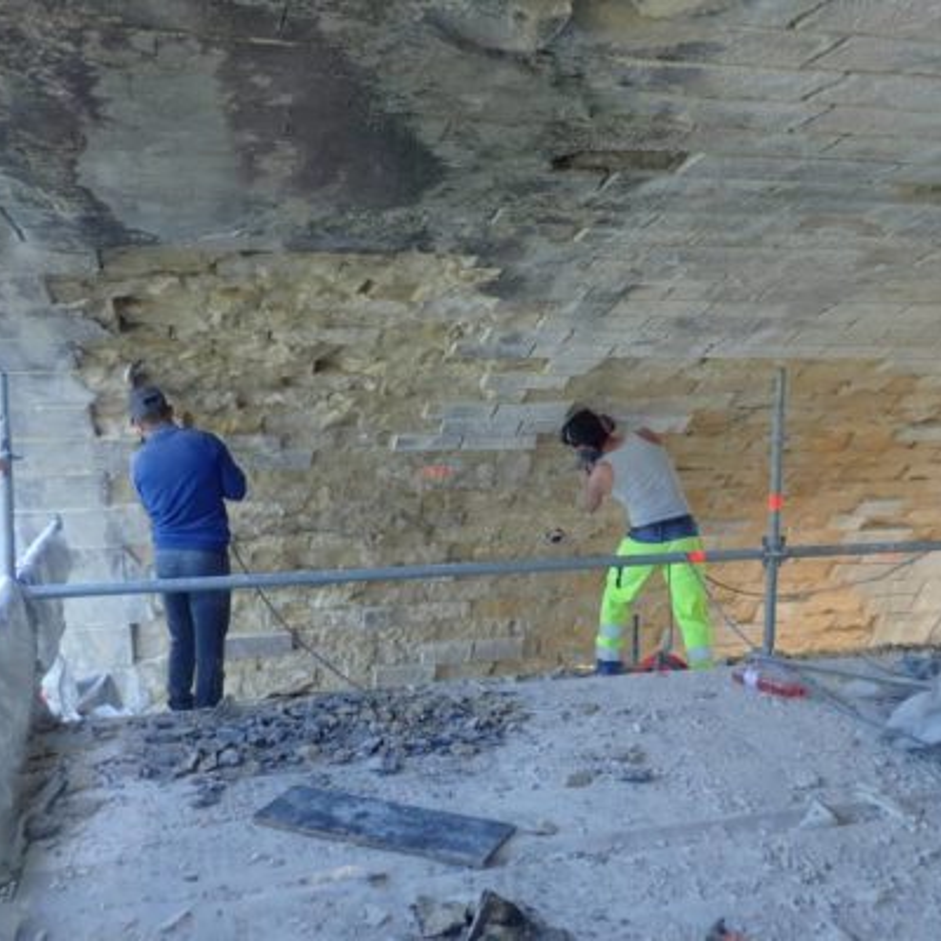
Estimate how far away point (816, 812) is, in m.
2.548
